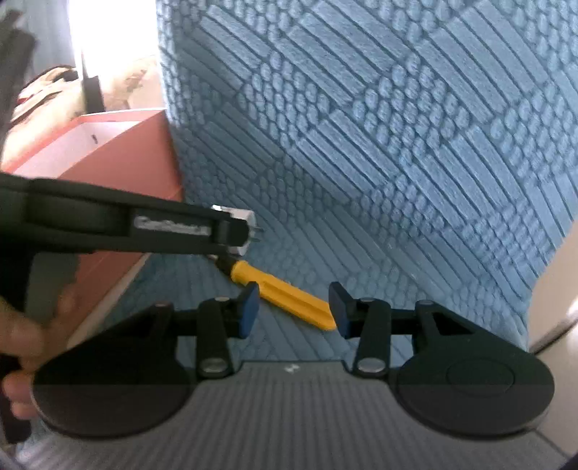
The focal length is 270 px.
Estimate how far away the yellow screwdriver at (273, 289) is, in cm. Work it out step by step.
Real size ~ 1.9 cm
Opposite edges: (268, 300), (279, 279)
Size in the image = sqrt((279 - 268)**2 + (300 - 279)**2) = 24 px
Distance = focal length * real size / size in the image = 270 * 1.9 / 24 = 21.4 cm
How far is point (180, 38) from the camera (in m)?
0.165
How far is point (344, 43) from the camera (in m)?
0.138
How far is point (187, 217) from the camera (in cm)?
11.8
